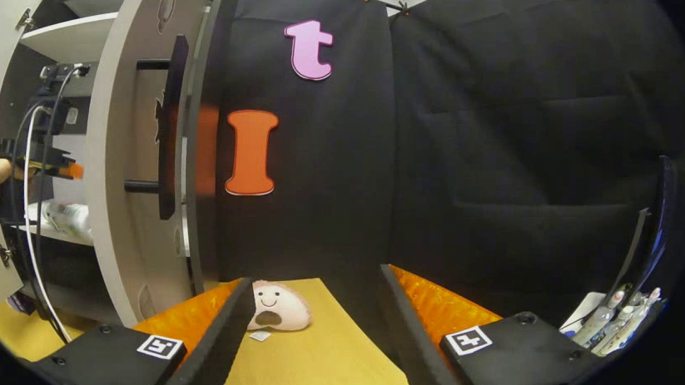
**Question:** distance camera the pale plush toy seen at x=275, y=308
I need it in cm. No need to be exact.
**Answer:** Estimated at 60 centimeters.

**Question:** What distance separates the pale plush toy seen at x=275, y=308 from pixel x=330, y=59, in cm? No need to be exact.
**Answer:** Best guess: 100 centimeters.

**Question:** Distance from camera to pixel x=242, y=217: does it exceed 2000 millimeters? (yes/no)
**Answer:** no

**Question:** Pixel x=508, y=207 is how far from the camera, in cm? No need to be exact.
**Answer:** I'd estimate 79 centimeters.

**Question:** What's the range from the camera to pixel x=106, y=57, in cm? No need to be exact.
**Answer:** I'd estimate 9 centimeters.

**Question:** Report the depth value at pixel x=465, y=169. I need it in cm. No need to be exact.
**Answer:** Depth: 91 centimeters.

